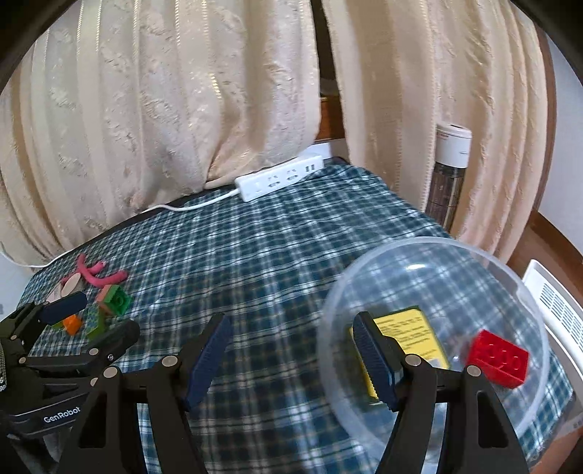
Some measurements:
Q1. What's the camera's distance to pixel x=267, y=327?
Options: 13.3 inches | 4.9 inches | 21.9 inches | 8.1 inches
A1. 8.1 inches

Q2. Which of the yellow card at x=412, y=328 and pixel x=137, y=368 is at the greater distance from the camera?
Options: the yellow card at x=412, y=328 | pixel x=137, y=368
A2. pixel x=137, y=368

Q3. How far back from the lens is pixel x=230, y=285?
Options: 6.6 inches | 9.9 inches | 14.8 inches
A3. 9.9 inches

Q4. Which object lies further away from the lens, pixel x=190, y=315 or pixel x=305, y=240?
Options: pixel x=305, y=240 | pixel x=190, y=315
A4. pixel x=305, y=240

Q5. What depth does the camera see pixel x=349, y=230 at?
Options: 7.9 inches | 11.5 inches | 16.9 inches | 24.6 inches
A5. 11.5 inches

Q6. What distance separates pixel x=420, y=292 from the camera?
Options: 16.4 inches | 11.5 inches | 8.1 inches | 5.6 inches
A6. 8.1 inches

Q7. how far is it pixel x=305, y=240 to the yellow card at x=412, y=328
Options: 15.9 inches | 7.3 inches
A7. 7.3 inches

